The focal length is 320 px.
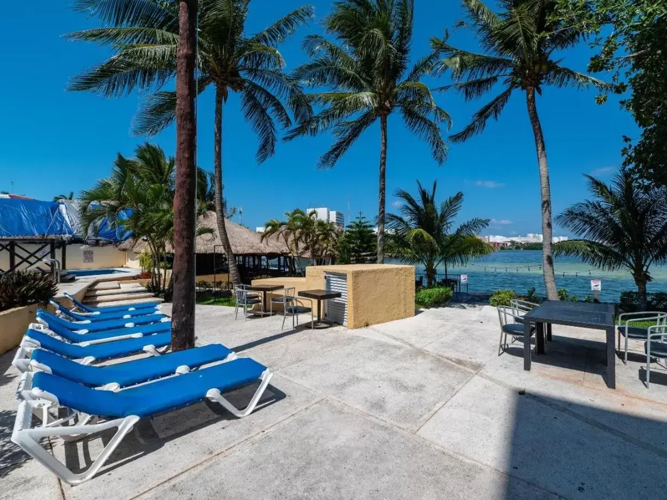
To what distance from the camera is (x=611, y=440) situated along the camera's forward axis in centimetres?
299

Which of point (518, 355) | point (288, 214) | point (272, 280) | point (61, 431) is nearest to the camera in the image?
point (61, 431)

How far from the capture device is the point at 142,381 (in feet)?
12.2

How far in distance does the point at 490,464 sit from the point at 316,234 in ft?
54.8

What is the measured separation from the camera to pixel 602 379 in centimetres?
440

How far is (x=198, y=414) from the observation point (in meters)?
3.71

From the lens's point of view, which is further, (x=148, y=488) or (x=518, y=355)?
(x=518, y=355)

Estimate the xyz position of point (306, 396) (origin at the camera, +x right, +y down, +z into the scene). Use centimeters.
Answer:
(-33, 187, 406)

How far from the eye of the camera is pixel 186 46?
5.13m

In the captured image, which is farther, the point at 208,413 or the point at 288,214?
the point at 288,214

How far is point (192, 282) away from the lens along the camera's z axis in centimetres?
517

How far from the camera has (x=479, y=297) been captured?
15579mm

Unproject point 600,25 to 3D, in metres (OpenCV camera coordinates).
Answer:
(5.37, -4.50, 6.12)

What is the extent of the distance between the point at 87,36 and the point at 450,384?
1284cm

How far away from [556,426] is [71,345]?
6346mm

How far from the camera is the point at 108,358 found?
185 inches

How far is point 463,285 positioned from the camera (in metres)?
26.0

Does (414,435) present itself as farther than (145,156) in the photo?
No

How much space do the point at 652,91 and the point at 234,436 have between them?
9.24 meters

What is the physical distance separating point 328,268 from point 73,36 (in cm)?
970

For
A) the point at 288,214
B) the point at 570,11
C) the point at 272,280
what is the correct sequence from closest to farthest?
the point at 570,11 < the point at 272,280 < the point at 288,214

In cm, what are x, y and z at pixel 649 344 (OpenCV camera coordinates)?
(417, 124, 399)

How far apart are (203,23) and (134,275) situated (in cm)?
1182
